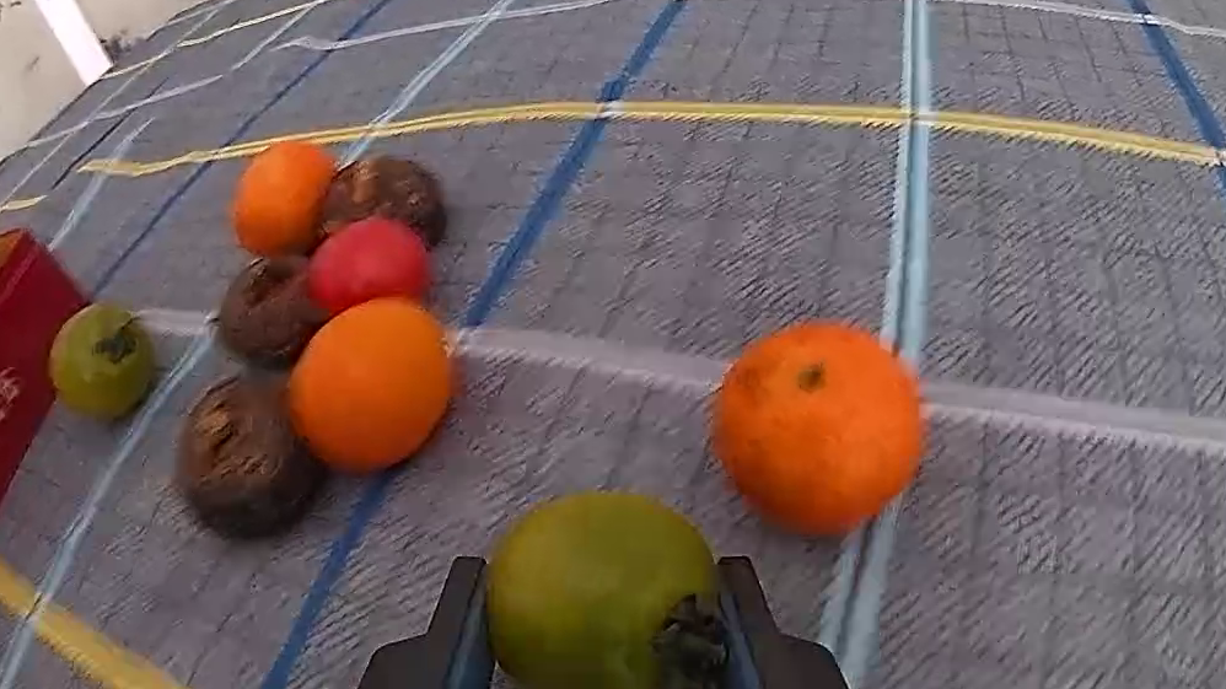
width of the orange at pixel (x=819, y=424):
3.6 centimeters.
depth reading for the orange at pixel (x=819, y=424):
11.8 centimeters.
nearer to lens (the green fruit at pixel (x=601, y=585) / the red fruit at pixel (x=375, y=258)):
The green fruit.
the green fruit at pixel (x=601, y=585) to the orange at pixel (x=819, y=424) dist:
4.4 centimeters.
